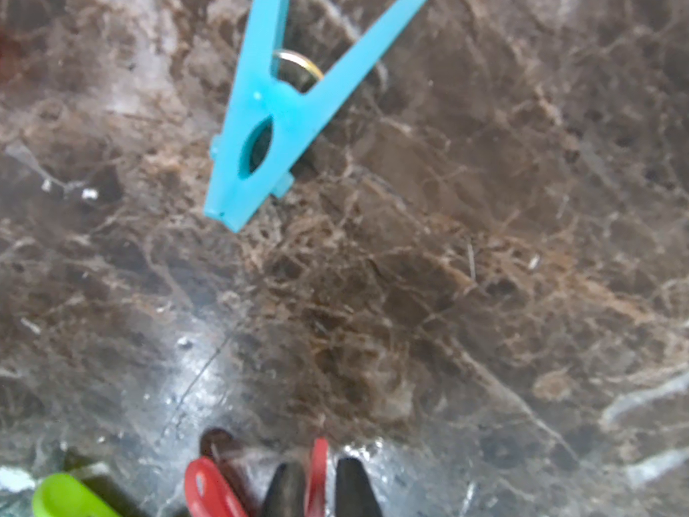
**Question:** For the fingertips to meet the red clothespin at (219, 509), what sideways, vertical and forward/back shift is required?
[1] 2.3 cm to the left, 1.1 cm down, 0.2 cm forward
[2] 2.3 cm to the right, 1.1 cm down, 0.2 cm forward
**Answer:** 1

